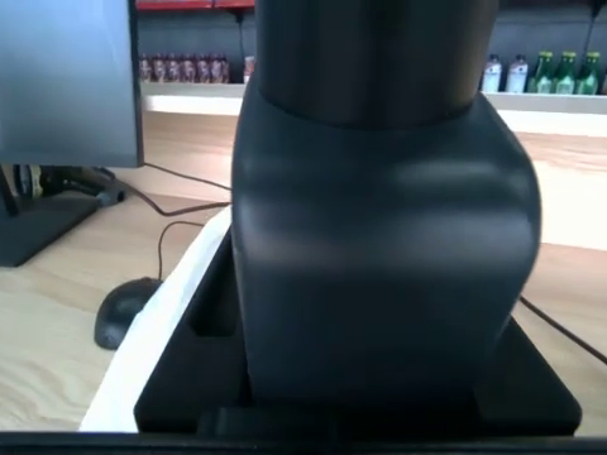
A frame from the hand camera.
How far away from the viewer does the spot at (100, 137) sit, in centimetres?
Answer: 47.2cm
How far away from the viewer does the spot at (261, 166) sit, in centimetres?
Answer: 5.1cm
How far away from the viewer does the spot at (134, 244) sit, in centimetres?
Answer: 52.4cm
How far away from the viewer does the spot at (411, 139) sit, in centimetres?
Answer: 5.3cm
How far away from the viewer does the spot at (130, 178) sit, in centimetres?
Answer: 66.1cm
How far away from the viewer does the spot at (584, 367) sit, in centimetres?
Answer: 33.5cm
